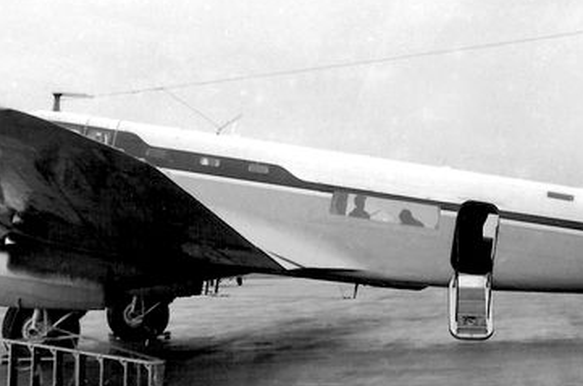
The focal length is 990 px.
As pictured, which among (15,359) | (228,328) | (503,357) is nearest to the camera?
(15,359)

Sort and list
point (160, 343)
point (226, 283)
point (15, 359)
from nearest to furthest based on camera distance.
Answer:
1. point (15, 359)
2. point (160, 343)
3. point (226, 283)

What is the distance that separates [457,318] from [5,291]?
626cm

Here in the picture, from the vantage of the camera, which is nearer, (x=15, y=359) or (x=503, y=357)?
(x=15, y=359)

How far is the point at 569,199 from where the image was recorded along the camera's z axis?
15011 millimetres

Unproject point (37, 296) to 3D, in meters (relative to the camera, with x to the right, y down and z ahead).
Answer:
(-3.28, 1.35, 13.32)

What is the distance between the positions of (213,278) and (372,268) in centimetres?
238

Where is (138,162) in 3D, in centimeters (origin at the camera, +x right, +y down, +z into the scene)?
(-181, -37, 1201)

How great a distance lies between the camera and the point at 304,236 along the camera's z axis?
50.0ft

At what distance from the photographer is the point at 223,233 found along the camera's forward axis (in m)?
13.3

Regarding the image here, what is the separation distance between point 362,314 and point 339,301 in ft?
21.4

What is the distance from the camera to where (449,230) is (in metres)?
14.8

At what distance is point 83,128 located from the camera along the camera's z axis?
16065mm

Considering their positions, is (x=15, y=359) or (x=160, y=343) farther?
(x=160, y=343)

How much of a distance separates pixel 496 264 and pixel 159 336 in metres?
6.34

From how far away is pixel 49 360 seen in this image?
14.7 metres

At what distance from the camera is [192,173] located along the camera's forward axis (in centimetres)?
1569

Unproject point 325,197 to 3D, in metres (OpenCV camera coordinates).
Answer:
(0.53, 0.08, 15.26)

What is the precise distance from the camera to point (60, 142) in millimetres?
11650

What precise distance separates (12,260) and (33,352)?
5.84 feet

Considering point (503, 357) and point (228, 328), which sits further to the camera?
point (228, 328)

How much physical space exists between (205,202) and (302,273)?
1.89 meters

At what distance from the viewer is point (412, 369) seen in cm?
1353
